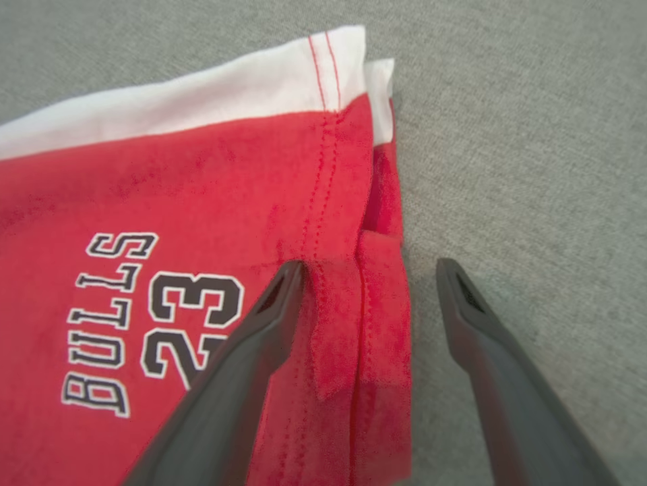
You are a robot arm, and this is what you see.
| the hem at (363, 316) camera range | 0.10 meters. |
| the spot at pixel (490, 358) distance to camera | 0.07 meters. |
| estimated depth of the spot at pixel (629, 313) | 0.10 meters. |
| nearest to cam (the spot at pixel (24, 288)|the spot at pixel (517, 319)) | The spot at pixel (517, 319). |
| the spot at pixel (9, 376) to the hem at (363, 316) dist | 0.13 meters. |
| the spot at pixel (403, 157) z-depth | 0.12 meters. |
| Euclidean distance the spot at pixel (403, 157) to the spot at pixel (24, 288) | 0.15 meters. |
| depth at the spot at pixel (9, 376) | 0.13 meters. |
